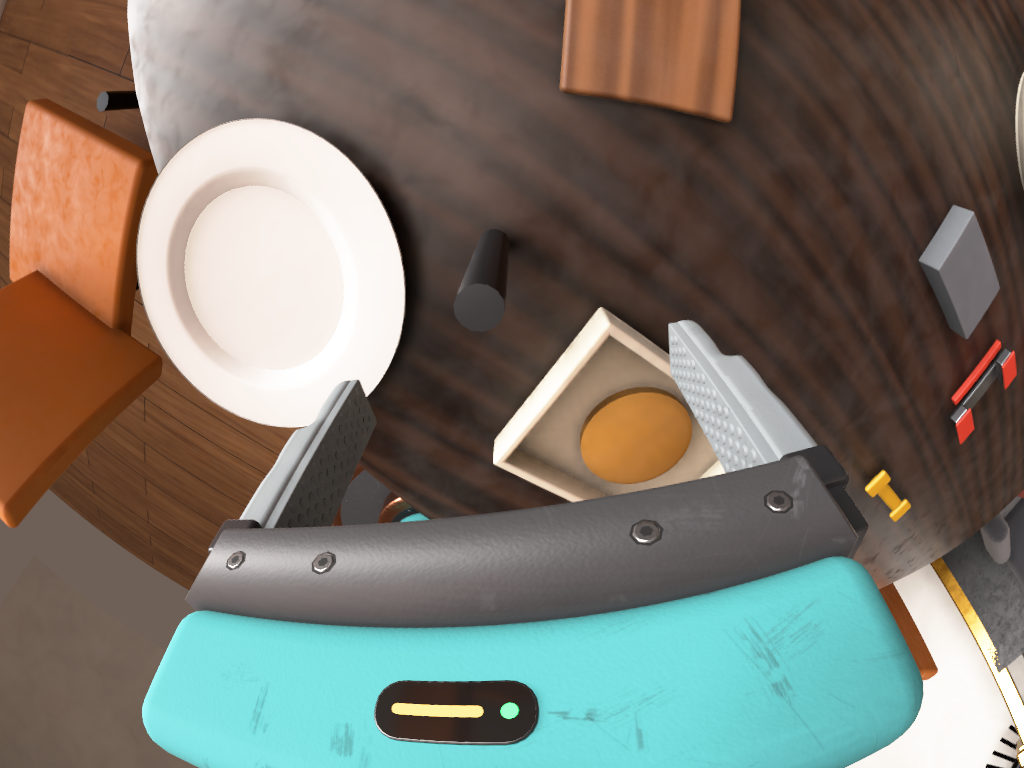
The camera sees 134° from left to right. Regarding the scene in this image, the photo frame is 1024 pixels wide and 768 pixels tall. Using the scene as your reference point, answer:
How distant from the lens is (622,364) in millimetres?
337

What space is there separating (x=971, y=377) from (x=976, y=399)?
6.0 centimetres

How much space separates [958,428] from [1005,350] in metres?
0.13

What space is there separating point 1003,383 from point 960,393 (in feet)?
0.36

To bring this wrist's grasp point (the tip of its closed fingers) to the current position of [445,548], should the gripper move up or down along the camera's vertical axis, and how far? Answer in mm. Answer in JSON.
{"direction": "down", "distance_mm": 28}

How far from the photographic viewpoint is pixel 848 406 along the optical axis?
362 millimetres

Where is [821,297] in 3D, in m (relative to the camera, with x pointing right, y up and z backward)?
(0.266, 0.074, -0.306)

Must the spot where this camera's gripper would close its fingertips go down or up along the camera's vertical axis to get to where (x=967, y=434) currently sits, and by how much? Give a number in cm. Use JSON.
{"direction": "down", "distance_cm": 7.0}

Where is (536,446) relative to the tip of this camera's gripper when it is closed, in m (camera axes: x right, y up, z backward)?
(0.021, -0.058, -0.226)

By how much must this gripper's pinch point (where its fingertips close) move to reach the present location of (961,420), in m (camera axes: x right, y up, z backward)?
(0.567, -0.049, -0.189)

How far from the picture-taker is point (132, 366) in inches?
24.86

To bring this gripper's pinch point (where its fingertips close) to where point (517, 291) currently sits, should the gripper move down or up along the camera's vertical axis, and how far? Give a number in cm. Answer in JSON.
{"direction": "up", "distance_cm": 6.4}

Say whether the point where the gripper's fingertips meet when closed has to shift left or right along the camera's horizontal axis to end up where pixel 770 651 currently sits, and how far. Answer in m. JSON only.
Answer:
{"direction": "right", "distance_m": 0.028}

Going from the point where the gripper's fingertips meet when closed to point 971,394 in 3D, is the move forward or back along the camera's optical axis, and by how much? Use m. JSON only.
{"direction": "forward", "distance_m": 0.193}

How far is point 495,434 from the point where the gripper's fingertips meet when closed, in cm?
23.1

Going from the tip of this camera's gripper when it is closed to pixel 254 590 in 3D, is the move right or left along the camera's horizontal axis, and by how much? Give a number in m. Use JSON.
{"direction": "left", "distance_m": 0.043}

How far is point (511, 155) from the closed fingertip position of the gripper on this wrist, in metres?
0.18

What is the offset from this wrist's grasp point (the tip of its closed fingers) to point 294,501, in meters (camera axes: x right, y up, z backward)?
(-0.057, -0.034, 0.051)

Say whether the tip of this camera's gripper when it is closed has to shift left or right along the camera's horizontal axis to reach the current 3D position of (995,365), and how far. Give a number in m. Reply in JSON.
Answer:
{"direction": "right", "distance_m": 0.639}

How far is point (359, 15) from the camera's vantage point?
20.8 centimetres
